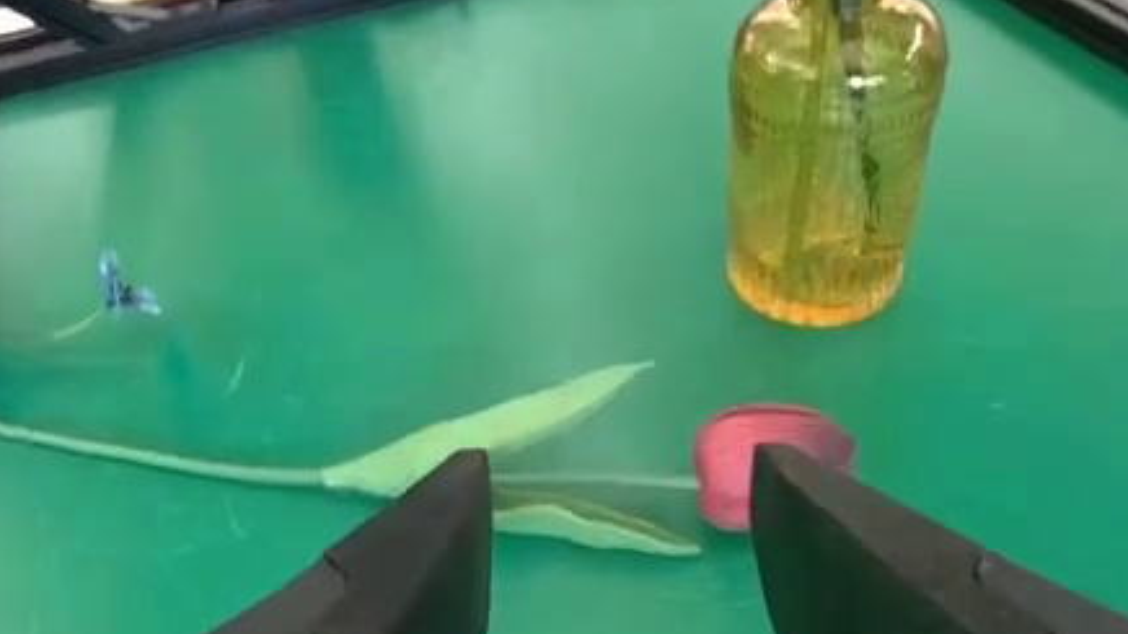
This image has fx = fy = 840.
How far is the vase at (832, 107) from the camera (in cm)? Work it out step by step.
Physical size ≈ 6.1 cm
Opposite edges: (730, 86), (932, 129)
Size in the image = sqrt((932 - 730)^2 + (129 - 86)^2) = 207 px
Distance = focal length * physical size / size in the image = 840 * 6.1 / 207 = 24.8 cm
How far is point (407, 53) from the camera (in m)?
0.502
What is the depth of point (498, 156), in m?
0.407
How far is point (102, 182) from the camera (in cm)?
44.8
